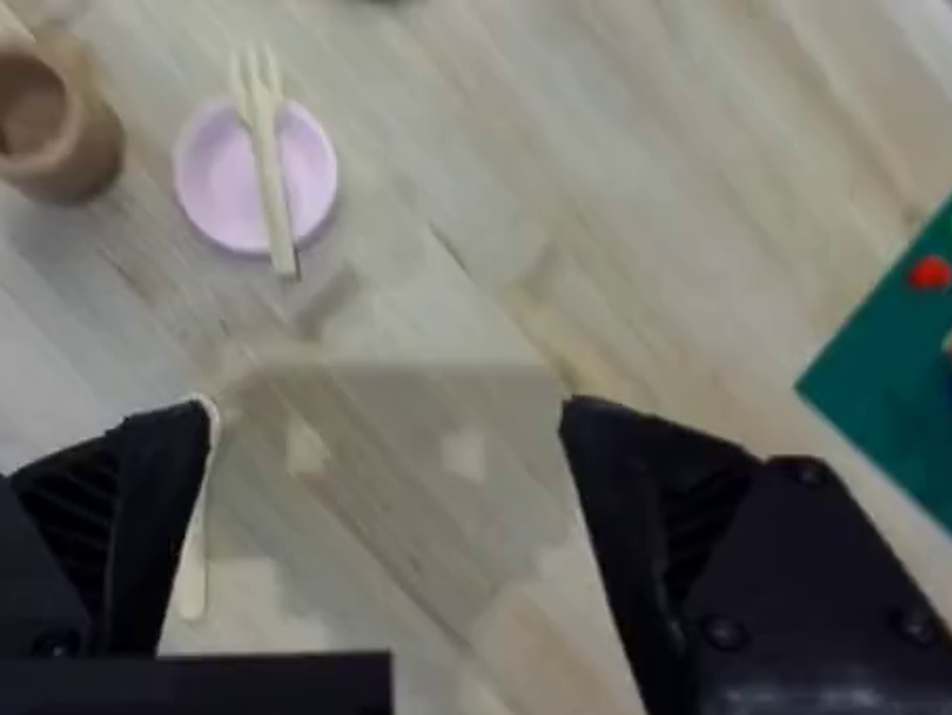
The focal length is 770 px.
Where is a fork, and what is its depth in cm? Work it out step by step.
Location: (255, 70)
Edge pixels: (253, 47), (271, 258)
Size in the image = √((271 - 253)² + (258 - 47)²) = 212 px
Physical size ≈ 10.9 cm
Depth = focal length × physical size / size in the image = 770 × 10.9 / 212 = 39.6 cm
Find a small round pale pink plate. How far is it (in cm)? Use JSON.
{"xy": [217, 190], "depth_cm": 37.9}
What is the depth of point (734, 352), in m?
0.42
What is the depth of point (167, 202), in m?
0.38
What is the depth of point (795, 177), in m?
0.42
